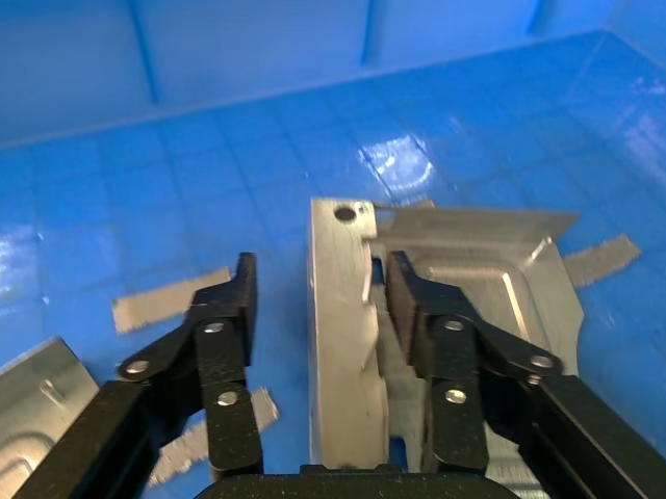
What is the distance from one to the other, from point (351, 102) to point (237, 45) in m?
0.109

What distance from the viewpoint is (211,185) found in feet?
1.094

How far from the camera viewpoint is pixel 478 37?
442mm

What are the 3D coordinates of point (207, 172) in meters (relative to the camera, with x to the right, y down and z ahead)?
(-0.097, -0.060, 0.341)

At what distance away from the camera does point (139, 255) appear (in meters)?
0.291

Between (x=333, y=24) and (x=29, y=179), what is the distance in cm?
26.7

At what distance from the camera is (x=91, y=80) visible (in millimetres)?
321

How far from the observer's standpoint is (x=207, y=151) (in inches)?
13.94

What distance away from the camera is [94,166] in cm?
33.3

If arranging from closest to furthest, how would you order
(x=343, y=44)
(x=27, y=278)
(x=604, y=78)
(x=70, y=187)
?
(x=27, y=278) < (x=70, y=187) < (x=343, y=44) < (x=604, y=78)

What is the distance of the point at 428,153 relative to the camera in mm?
375

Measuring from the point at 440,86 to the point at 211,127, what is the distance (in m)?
0.212

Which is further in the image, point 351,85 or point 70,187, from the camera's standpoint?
point 351,85

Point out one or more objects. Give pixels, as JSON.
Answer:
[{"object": "silver bracket", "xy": [343, 333]}]

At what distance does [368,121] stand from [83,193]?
23.6 cm

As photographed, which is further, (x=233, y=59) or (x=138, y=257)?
(x=233, y=59)

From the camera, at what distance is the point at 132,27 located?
0.997 feet

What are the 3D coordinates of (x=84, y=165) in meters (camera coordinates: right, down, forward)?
(-0.192, -0.065, 0.333)
